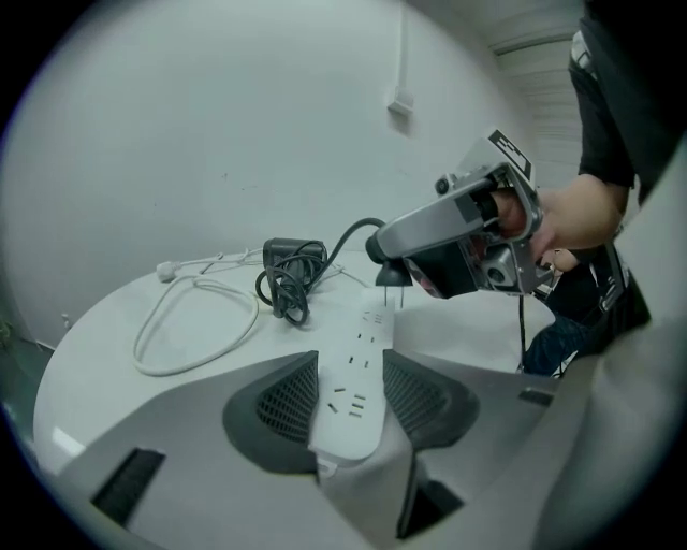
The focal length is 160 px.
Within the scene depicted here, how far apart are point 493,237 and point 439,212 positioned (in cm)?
6.9

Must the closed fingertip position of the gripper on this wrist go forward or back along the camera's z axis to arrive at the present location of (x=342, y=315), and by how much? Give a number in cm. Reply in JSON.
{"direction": "forward", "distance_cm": 11.8}

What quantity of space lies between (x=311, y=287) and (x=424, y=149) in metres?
0.699

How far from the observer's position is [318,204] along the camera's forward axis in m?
0.488

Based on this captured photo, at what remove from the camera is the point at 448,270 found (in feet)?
0.478

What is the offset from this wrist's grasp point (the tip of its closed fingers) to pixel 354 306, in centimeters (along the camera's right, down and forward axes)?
(0.7, -0.1, 14.4)

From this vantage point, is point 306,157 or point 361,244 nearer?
point 306,157

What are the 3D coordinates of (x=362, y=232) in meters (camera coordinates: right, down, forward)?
(0.061, -0.152, 0.580)

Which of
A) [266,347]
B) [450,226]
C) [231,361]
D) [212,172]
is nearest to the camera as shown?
[450,226]

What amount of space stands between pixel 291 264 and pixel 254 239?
0.935 feet

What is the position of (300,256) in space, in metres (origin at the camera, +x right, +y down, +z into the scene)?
(-0.078, -0.030, 0.270)

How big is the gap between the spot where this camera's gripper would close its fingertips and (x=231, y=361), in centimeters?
12.7

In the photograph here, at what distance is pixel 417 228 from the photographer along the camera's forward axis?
98 millimetres

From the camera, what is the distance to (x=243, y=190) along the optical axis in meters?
0.392

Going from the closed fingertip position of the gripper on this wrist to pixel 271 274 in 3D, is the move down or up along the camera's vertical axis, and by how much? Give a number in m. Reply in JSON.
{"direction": "up", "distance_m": 0.053}

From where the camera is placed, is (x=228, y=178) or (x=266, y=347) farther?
(x=228, y=178)

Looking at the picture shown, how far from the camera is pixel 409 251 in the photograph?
0.332ft

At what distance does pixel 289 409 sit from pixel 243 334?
4.93 inches

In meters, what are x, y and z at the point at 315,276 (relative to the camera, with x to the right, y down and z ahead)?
(-0.051, 0.005, 0.268)

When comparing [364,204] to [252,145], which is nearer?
[252,145]

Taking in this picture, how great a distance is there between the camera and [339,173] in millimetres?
470

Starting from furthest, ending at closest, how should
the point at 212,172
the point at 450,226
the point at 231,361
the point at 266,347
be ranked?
the point at 212,172, the point at 266,347, the point at 231,361, the point at 450,226

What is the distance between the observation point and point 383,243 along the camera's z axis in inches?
4.17

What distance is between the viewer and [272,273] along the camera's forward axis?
0.175 meters

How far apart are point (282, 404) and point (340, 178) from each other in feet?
1.829

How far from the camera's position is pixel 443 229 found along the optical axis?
95mm

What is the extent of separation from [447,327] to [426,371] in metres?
0.191
